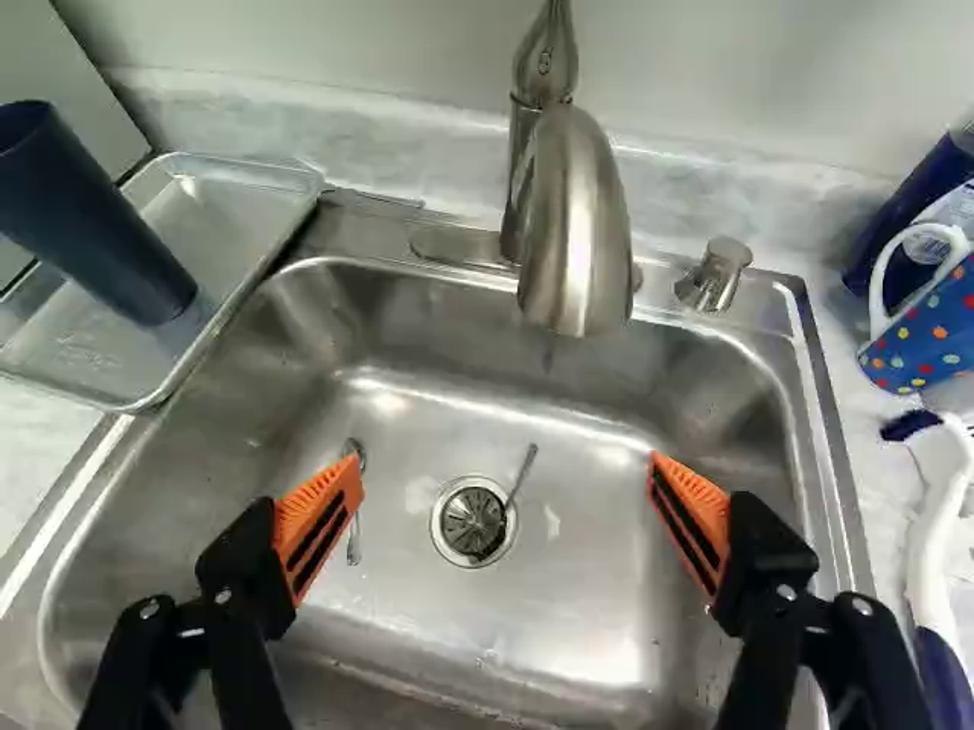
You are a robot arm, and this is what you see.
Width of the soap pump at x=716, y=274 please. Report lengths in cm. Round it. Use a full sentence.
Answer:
The soap pump at x=716, y=274 is roughly 4 centimeters across.
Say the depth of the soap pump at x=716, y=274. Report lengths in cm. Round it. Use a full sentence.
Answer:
The soap pump at x=716, y=274 sits 35 centimeters from the camera.
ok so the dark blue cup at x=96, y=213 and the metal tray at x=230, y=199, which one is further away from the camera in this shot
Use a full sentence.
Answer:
Between the dark blue cup at x=96, y=213 and the metal tray at x=230, y=199, the one lying at greater depth is the metal tray.
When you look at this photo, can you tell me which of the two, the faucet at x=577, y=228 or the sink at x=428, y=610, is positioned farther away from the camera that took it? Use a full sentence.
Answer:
Ranking the faucet at x=577, y=228 and the sink at x=428, y=610 by depth, the farther comes out as the sink.
